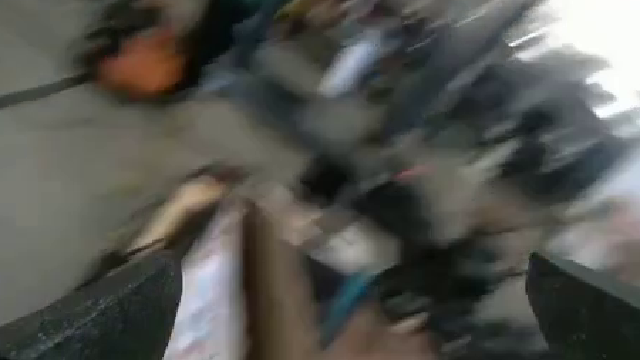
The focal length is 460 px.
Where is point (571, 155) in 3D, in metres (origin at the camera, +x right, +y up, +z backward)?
(1.677, 0.160, -3.081)

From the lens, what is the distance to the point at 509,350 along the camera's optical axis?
61.5 centimetres

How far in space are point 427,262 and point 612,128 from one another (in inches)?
116.59

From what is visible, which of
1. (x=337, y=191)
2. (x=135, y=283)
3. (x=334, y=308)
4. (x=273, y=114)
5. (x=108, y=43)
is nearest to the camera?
(x=135, y=283)

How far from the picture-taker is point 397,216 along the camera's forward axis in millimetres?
889

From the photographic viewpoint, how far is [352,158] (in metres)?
1.142

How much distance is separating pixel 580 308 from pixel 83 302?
9.1 centimetres

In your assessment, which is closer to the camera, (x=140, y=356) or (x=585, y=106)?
(x=140, y=356)

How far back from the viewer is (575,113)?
9.974ft

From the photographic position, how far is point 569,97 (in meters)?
3.025

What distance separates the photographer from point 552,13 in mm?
2951

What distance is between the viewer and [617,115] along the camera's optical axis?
3.019 m

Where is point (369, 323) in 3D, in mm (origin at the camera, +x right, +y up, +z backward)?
(87, -256, -814)

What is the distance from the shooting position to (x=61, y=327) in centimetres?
6.7

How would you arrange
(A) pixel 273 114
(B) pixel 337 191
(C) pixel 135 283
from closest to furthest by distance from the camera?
(C) pixel 135 283 → (B) pixel 337 191 → (A) pixel 273 114

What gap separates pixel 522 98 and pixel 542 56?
290 millimetres

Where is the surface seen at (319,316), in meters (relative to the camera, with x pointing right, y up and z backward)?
(-0.001, -0.173, -0.580)

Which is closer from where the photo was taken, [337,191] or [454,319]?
[454,319]

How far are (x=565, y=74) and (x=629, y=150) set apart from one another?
26.24 inches

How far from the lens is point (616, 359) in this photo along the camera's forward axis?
8.0cm

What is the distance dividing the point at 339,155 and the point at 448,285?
565mm

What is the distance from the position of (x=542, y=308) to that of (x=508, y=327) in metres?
0.568
